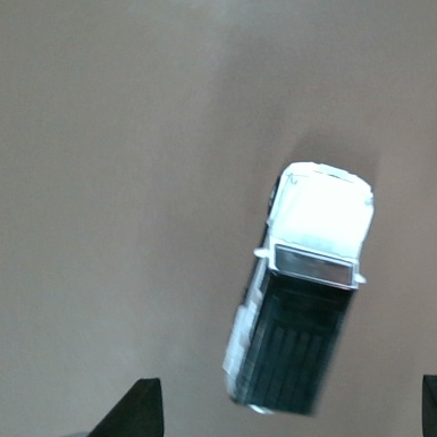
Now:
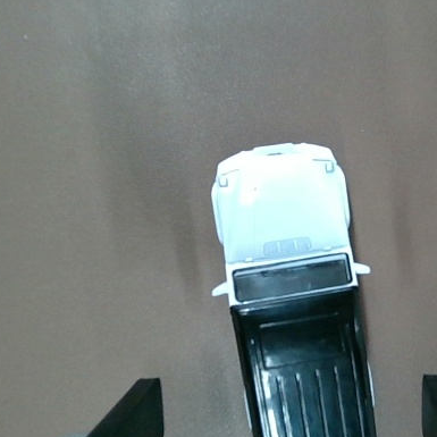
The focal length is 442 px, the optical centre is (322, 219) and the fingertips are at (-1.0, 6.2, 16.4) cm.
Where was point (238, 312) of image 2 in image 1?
[272, 274]
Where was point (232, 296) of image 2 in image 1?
[271, 262]
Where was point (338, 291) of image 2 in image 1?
[340, 287]
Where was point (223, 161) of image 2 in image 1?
[296, 164]
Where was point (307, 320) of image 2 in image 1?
[313, 298]
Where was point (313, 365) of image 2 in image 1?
[304, 328]
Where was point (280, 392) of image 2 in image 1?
[273, 336]
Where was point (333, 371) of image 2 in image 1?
[314, 337]
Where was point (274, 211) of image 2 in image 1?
[318, 215]
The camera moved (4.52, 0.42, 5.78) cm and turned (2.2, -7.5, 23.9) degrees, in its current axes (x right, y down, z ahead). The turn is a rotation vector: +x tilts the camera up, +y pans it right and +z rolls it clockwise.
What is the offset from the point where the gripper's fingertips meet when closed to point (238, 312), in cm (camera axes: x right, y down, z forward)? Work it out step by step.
Match in image 1: (272, 274)
Lens distortion: small
Corrected for the turn = (272, 274) rotated by (-2.2, 7.5, -23.9) degrees = (358, 294)
Parallax in x = 358 − 238 = 120 px
Pixels from centre = 358 − 322 = 36 px
Depth = (focal length × move right − pixels from centre × move ahead) / parallax = (442 × 4.52 − 36 × 5.78) / 120 = (1997.84 − 208.08) / 120 = 1789.76 / 120 = 14.9 cm
Right of the camera = (x − centre x) × depth / focal length = (238 − 322) × 14.9 / 442 = -2.8 cm
Down from the camera = (y − centre y) × depth / focal length = (312 − 219) × 14.9 / 442 = 3.1 cm
From the fingertips = (right, down, depth) − fingertips = (-2.8, 3.1, 14.9) − (-1.0, 6.2, 16.4) = (-1.8, -3.1, -1.5) cm
If I closed now, would that point be between the fingertips? no
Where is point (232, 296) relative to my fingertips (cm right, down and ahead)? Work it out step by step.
Match in image 1: (271, 262)
Lens distortion: small
Corrected for the turn = (271, 262) rotated by (-2.2, 7.5, -23.9) degrees = (353, 284)
Parallax in x = 353 − 232 = 121 px
Pixels from centre = 353 − 322 = 31 px
Depth = (focal length × move right − pixels from centre × move ahead) / parallax = (442 × 4.52 − 31 × 5.78) / 121 = (1997.84 − 179.18) / 121 = 1818.66 / 121 = 15.0 cm
Right of the camera = (x − centre x) × depth / focal length = (232 − 322) × 15.0 / 442 = -3.1 cm
Down from the camera = (y − centre y) × depth / focal length = (296 − 219) × 15.0 / 442 = 2.6 cm
From the fingertips = (right, down, depth) − fingertips = (-3.1, 2.6, 15.0) − (-1.0, 6.2, 16.4) = (-2.1, -3.6, -1.4) cm
If I closed now, would that point be between the fingertips? no
